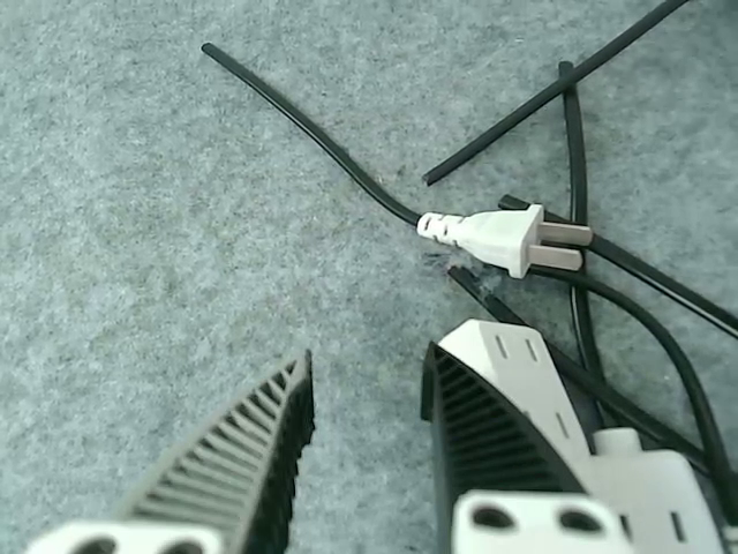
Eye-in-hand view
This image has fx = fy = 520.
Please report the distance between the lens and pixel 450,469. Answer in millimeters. 91 millimeters
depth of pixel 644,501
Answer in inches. 5.2 inches
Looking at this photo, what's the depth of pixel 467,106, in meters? 0.198 meters
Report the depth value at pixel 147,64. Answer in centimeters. 23.3 centimeters
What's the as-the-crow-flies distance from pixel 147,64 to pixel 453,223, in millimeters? 160 millimeters
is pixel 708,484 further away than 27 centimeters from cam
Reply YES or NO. NO
